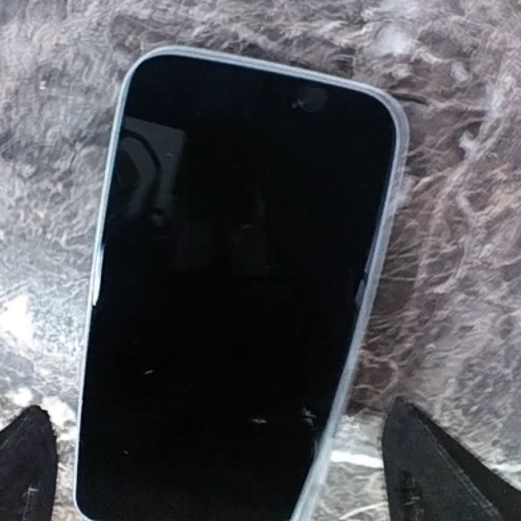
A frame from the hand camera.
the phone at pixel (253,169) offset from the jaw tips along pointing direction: 0.049 m
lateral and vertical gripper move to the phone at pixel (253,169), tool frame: right 0.008 m, then up 0.044 m
